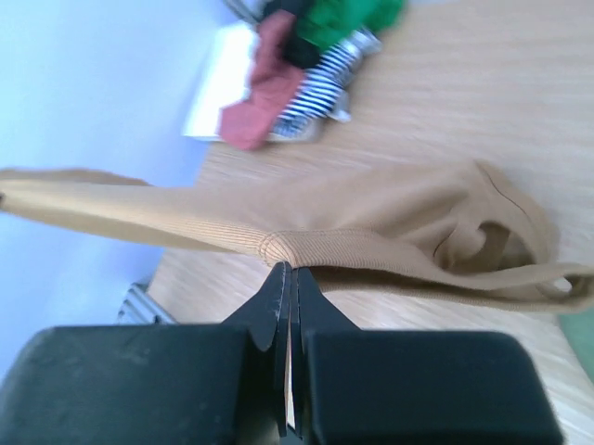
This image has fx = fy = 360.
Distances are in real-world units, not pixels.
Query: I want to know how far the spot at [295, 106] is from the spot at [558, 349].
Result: 0.472 meters.
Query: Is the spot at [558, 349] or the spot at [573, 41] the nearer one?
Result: The spot at [558, 349].
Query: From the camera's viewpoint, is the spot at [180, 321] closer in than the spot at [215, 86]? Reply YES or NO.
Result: YES.
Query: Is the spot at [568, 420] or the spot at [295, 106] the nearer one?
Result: The spot at [568, 420].
